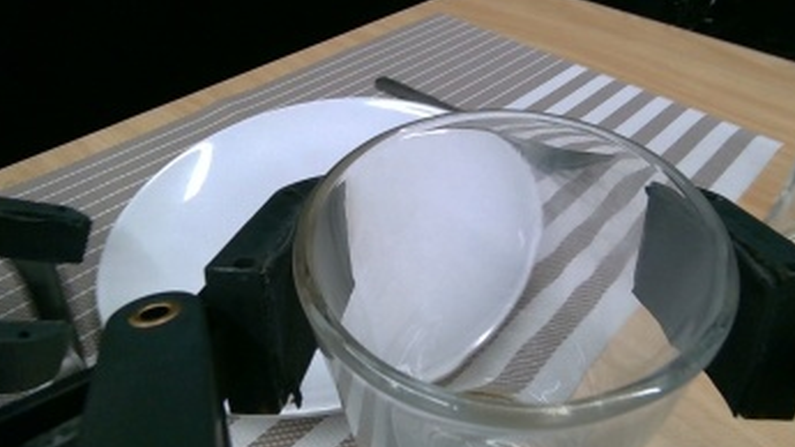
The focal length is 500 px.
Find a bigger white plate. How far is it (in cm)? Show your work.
Location: (192, 206)
Edges: (98, 289), (356, 100)
Span in the image = √((356 - 98)² + (289 - 100)²) = 320 px
Actual span ≈ 16.9 cm
Depth = focal length · actual span / span in the image = 500 · 16.9 / 320 = 26.4 cm
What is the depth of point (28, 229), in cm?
18.3
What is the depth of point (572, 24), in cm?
44.3
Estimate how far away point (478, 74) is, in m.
0.377
